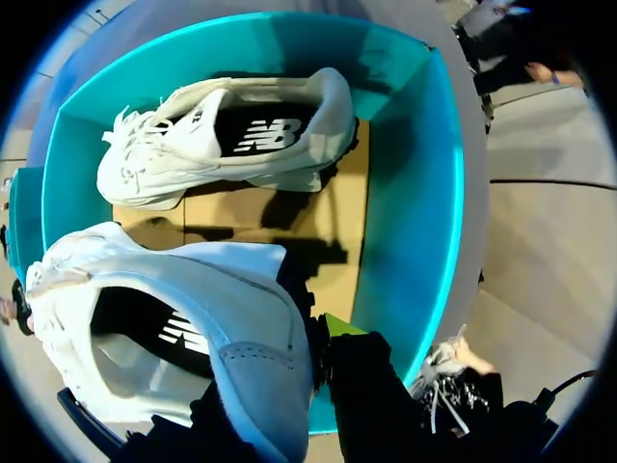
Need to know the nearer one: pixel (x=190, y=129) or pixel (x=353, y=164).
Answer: pixel (x=190, y=129)
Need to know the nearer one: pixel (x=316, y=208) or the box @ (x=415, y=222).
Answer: box @ (x=415, y=222)
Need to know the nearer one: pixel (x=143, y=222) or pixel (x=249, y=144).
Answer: pixel (x=249, y=144)
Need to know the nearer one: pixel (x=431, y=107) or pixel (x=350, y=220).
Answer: pixel (x=431, y=107)
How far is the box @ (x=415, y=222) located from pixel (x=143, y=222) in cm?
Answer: 30.2
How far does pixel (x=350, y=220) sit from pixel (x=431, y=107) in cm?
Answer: 14.7
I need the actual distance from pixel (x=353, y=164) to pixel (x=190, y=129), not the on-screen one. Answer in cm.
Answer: 16.8
